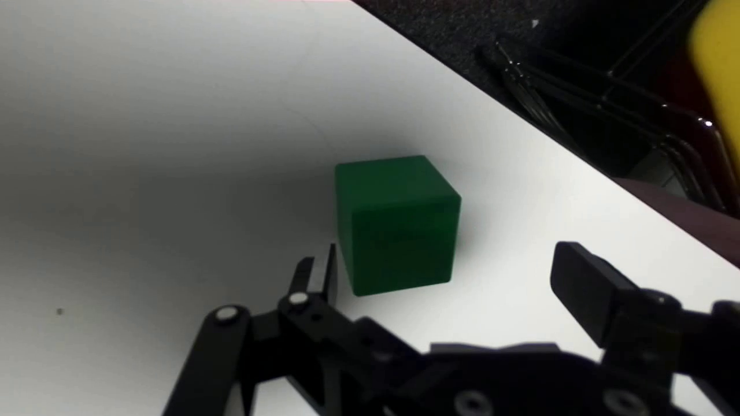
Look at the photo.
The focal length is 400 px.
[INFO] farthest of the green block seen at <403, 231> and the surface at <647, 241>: surface at <647, 241>
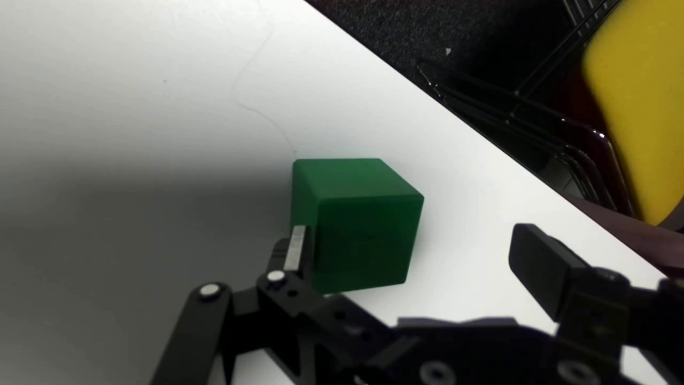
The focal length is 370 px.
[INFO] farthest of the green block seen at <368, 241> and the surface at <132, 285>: surface at <132, 285>
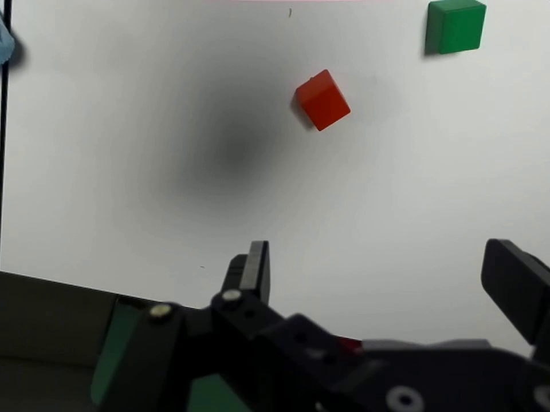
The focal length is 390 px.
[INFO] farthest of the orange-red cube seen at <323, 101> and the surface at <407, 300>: surface at <407, 300>
